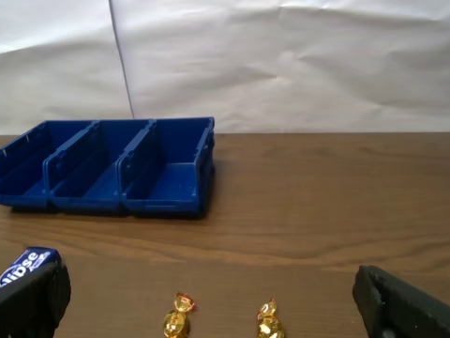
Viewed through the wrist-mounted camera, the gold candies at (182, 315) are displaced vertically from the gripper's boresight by 160mm down.
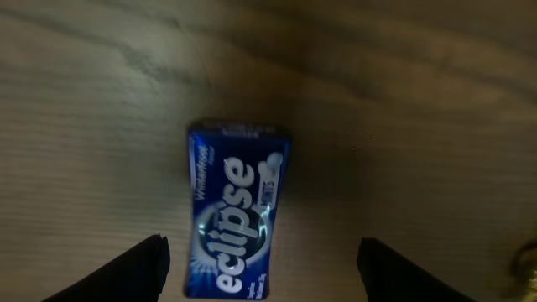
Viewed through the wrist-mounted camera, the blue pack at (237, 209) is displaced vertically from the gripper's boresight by 4mm up.
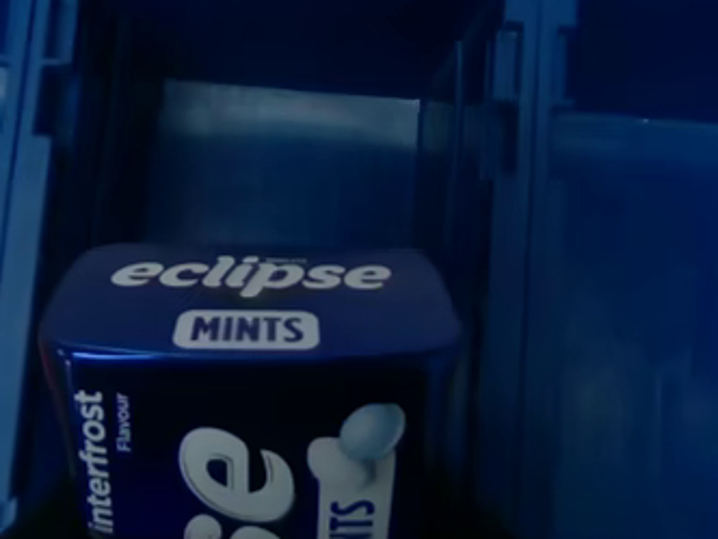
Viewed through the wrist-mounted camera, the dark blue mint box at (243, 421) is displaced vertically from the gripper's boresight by 31mm up.
